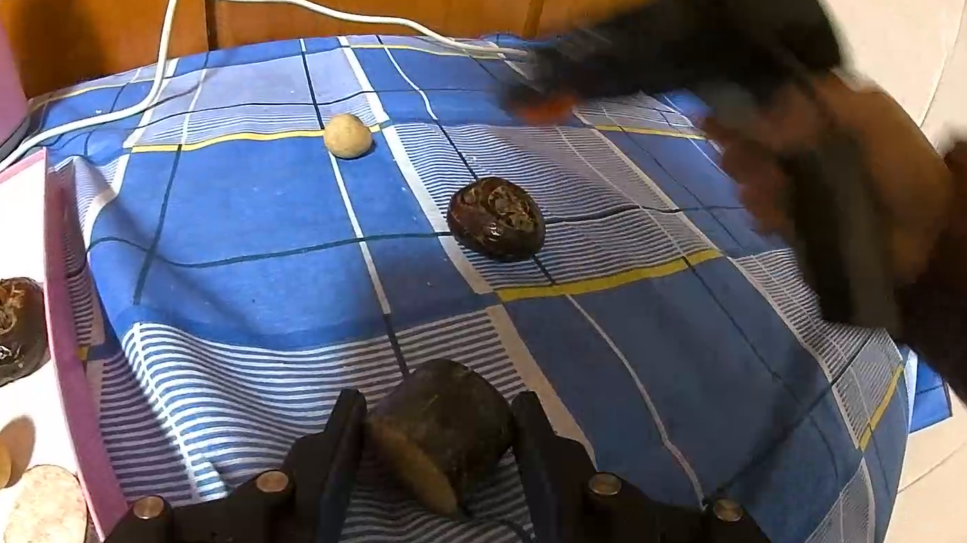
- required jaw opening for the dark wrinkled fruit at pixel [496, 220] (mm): 46
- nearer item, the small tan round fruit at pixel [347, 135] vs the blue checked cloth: blue checked cloth
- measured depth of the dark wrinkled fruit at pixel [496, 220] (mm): 180
